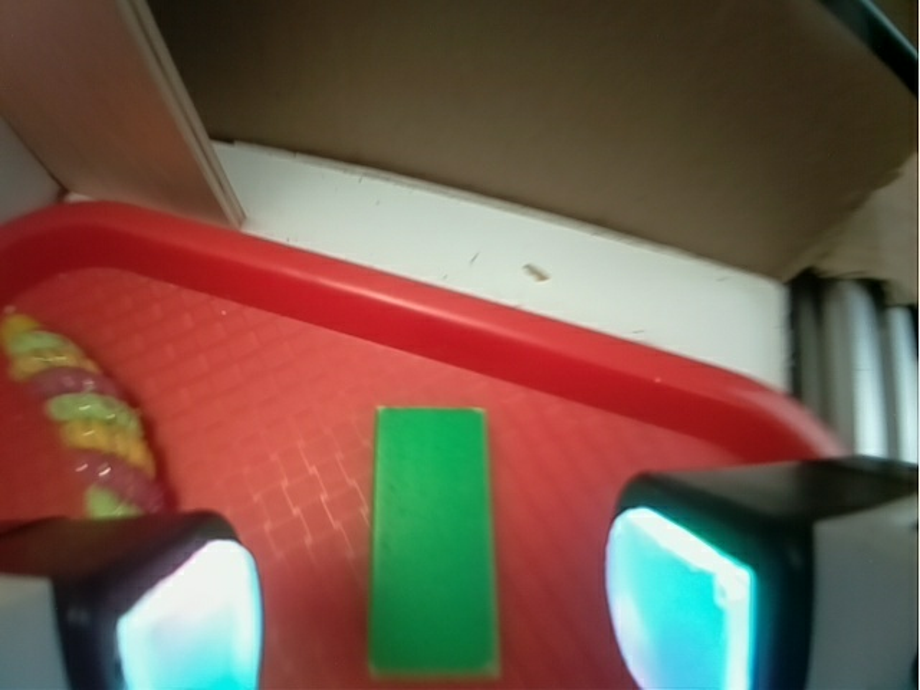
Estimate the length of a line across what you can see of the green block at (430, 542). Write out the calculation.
Physical size ≈ 3.1 cm
Endpoints: (371, 542), (493, 542)
Size in pixels = 493 - 371 = 122 px
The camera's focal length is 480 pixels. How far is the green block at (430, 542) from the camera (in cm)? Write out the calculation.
Depth = focal length * physical size / size in pixels = 480 * 3.1 / 122 = 12.2 cm
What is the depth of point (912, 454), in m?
0.14
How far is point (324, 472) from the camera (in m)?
0.14
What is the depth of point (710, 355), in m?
0.17
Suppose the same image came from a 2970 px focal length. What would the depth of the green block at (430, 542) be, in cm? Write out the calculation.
Depth = focal length * physical size / size in pixels = 2970 * 3.1 / 122 = 75.5 cm
